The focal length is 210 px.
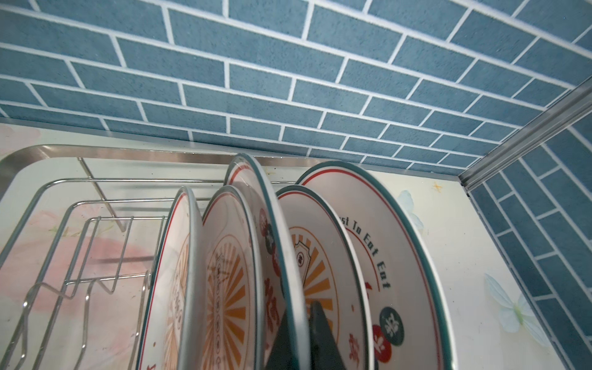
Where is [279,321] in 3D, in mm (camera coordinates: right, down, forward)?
(-11, 59, 103)

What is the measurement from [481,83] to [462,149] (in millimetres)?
163

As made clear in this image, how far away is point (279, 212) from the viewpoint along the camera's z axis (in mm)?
90

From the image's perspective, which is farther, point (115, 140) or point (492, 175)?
point (492, 175)

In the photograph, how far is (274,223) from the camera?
8.7cm

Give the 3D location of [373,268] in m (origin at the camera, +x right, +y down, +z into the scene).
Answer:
(0.047, 0.045, 0.135)

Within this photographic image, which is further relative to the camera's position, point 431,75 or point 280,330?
point 431,75

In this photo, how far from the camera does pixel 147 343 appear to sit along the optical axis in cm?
19.0

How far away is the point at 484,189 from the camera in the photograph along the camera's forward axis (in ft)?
1.690

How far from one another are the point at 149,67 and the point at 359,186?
0.312m

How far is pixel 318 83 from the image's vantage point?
0.310 m

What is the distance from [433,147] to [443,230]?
0.166m

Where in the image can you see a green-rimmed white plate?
[247,191]

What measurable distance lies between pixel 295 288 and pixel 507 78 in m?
0.465

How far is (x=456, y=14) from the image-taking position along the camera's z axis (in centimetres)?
25.5

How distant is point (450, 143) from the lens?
443 mm

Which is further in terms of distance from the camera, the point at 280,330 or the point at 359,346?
the point at 359,346

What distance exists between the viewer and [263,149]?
40.8 cm
